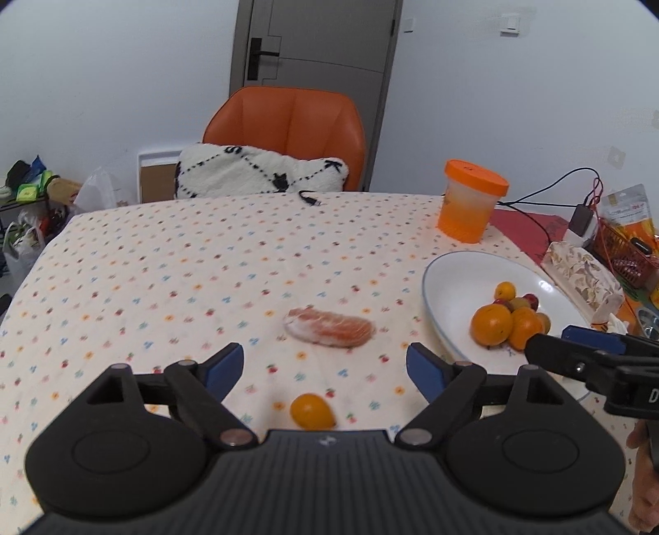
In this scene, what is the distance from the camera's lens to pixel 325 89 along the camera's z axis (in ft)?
4.788

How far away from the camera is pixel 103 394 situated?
72 mm

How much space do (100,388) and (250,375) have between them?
0.468ft

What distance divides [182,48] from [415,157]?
1.326 metres

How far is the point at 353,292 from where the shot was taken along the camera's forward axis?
30.0 centimetres

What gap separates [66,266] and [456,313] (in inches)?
17.28

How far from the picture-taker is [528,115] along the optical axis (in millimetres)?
779

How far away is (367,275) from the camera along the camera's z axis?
0.325 m

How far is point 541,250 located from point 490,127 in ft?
2.482

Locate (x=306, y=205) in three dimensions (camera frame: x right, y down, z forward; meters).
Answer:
(-0.031, -0.103, 0.453)

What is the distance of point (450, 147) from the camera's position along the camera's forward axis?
1.186 metres

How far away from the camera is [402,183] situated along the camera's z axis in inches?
62.04

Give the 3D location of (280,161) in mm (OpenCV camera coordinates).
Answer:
(-125, -309, 789)

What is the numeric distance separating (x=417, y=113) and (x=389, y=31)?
0.588 m

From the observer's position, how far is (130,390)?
7.1 centimetres

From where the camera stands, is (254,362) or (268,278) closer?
(254,362)

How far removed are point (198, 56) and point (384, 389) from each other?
64.42 inches

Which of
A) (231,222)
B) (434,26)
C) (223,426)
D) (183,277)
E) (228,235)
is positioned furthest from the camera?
(434,26)

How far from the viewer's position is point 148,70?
1075 millimetres

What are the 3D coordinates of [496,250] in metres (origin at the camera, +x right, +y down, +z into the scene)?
(0.264, -0.037, 0.423)

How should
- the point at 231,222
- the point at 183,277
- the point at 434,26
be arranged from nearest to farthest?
the point at 183,277, the point at 231,222, the point at 434,26

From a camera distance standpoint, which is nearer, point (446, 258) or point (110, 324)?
point (110, 324)

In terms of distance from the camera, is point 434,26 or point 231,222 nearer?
point 231,222
